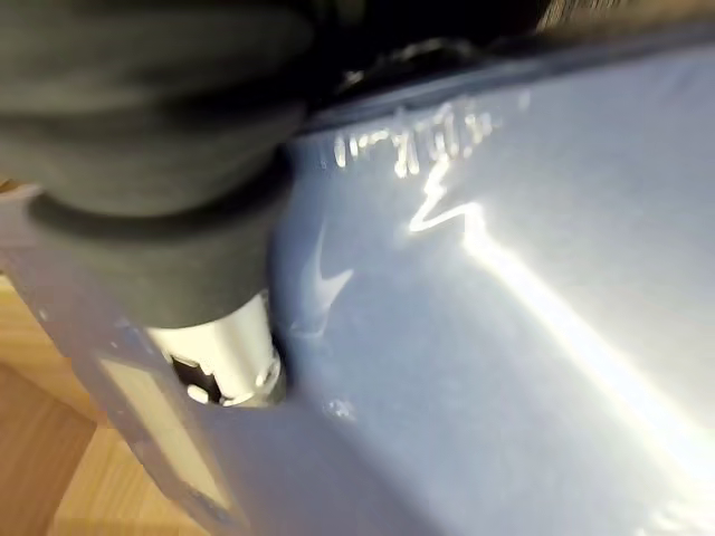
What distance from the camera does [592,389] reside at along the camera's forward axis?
6.5cm

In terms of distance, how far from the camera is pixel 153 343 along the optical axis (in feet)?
0.412

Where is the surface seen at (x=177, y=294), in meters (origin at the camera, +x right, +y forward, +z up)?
(-0.034, 0.067, -0.003)

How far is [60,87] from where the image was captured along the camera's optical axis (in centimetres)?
4.3

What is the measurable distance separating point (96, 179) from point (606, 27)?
0.073 m

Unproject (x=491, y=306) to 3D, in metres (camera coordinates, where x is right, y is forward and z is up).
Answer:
(0.025, 0.060, -0.004)

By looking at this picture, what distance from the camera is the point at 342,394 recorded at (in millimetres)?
86

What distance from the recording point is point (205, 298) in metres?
0.069

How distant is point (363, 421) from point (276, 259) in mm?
47

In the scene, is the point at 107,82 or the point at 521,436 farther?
the point at 521,436

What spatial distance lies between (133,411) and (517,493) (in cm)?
16.1

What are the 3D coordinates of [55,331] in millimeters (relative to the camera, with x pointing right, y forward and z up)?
(-146, 169, -25)

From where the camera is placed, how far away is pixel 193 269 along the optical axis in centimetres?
6.4

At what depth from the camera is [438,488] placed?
0.100 metres

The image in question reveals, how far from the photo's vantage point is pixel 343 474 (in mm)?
105

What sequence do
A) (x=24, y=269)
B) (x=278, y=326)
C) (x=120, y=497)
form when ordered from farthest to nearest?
(x=120, y=497), (x=24, y=269), (x=278, y=326)

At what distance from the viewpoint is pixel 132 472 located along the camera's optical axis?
0.527m

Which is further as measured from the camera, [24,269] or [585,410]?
[24,269]

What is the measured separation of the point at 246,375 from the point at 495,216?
6.5cm

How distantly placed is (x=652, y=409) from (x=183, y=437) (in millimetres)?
154

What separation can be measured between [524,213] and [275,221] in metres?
0.046

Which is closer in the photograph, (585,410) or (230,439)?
(585,410)

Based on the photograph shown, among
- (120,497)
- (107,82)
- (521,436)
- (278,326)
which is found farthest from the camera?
(120,497)
